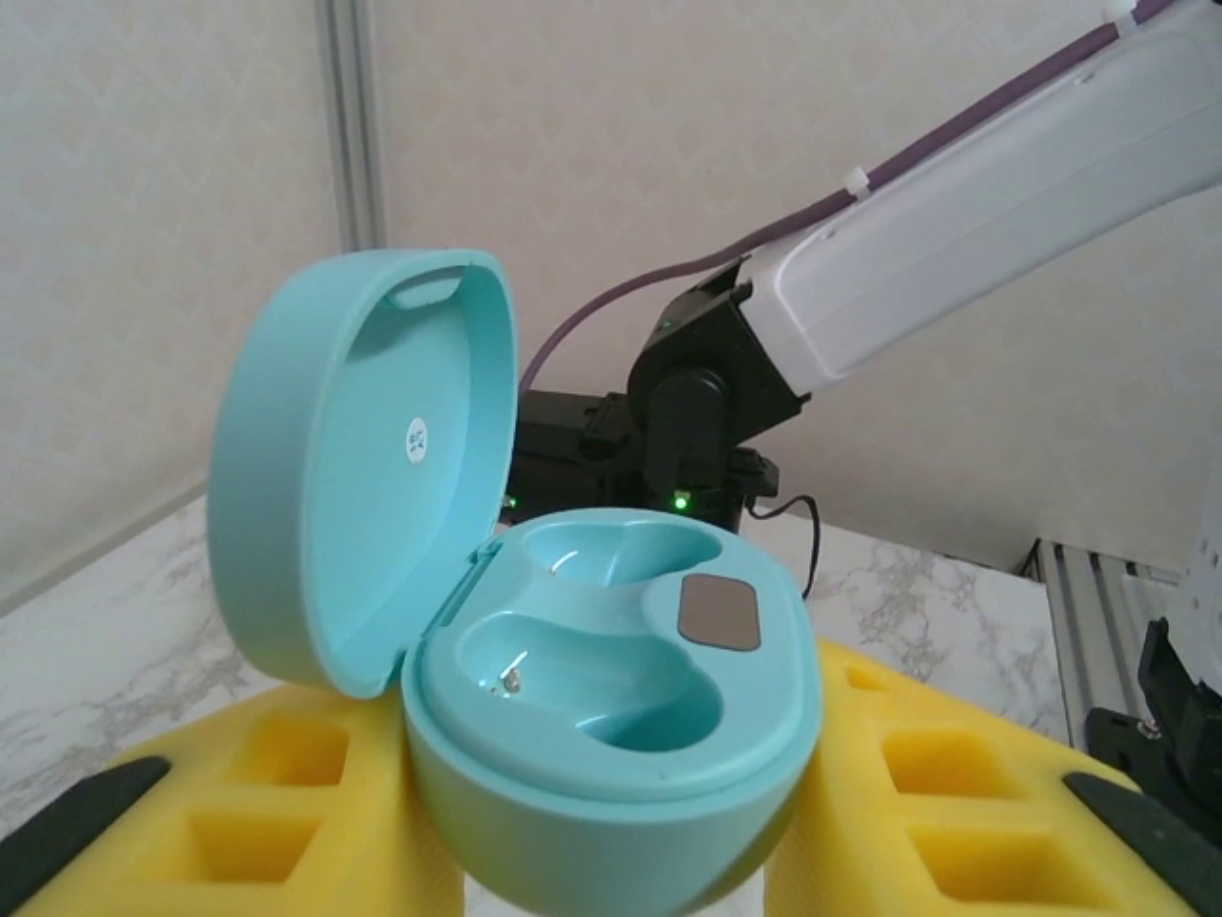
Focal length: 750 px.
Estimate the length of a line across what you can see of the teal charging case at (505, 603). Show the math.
Physical span: about 5.9 cm
Endpoints: (252, 331), (754, 869)
Span in pixels = sqrt((754 - 252)^2 + (869 - 331)^2) = 736 px
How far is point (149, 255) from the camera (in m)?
0.59
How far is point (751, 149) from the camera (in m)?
0.63
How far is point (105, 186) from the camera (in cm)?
54.2
